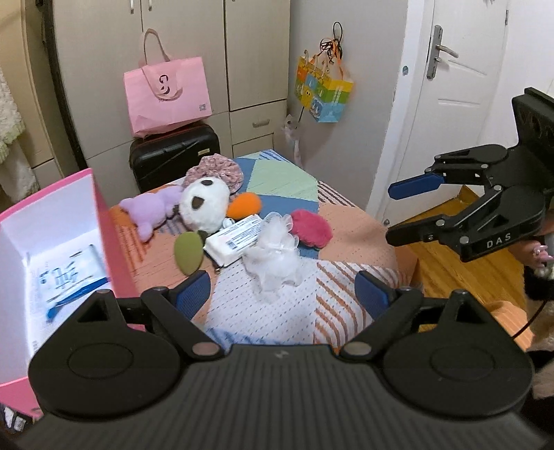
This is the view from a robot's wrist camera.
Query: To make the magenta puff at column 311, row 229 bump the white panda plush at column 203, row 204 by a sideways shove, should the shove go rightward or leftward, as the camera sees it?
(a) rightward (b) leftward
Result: b
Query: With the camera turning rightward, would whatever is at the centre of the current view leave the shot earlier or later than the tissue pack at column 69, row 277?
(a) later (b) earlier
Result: a
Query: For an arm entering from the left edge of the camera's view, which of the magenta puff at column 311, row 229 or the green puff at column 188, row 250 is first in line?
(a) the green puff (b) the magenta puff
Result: a
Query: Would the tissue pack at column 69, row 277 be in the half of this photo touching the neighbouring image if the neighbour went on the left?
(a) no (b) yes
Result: b
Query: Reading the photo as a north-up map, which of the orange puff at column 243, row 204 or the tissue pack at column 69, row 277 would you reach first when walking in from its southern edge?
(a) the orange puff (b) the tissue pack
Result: b
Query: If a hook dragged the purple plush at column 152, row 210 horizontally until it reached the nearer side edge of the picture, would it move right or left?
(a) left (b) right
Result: a
